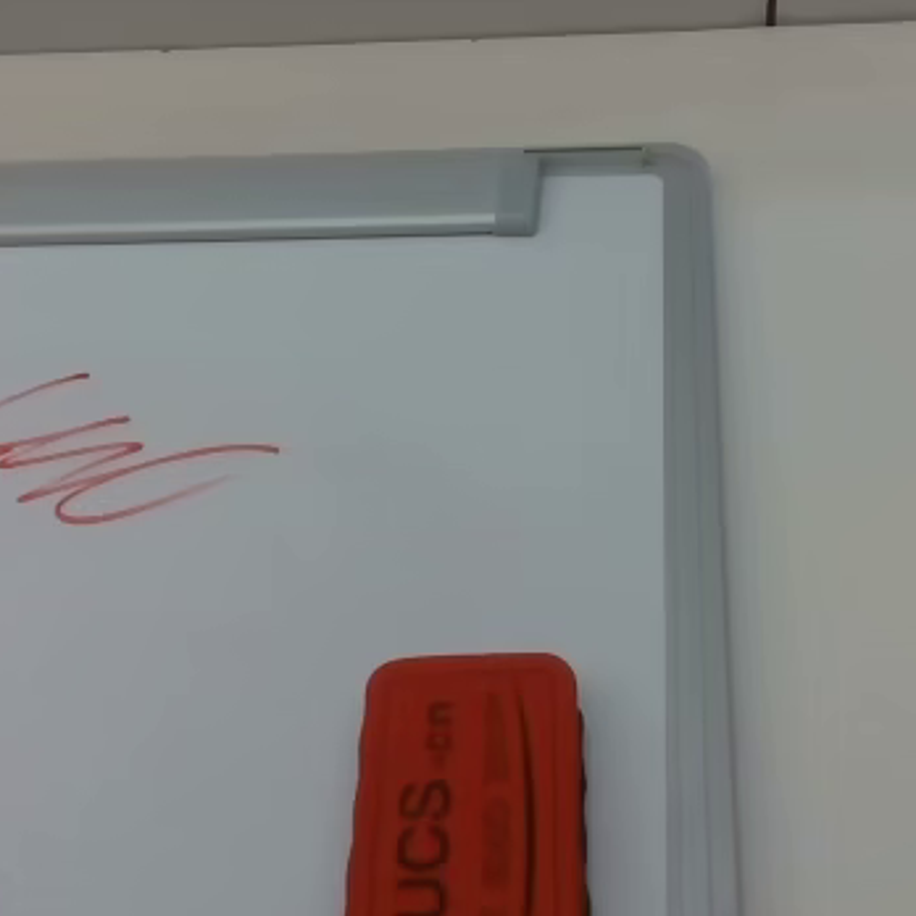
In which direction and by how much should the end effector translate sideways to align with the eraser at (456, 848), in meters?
0.013 m to the left.
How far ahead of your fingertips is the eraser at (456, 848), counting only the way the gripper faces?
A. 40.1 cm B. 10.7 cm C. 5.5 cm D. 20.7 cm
D. 20.7 cm
